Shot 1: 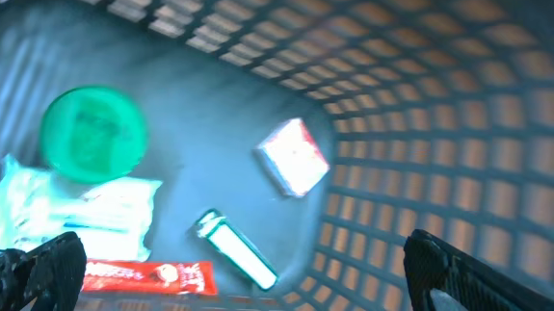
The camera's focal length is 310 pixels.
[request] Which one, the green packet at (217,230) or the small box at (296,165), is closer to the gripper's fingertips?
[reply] the green packet
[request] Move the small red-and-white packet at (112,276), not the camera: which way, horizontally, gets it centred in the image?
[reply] right
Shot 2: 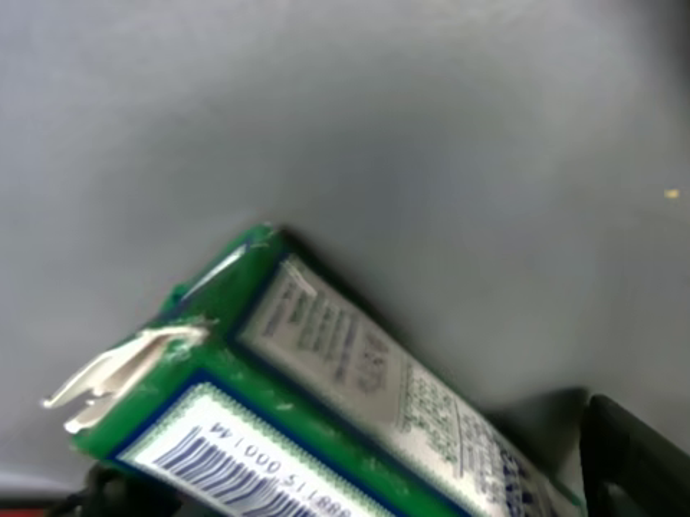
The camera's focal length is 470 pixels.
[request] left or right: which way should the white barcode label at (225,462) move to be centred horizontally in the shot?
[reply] right
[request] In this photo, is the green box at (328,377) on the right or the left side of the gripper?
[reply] left
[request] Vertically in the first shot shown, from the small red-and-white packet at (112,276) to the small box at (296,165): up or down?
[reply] up
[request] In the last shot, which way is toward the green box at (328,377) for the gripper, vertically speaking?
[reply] up
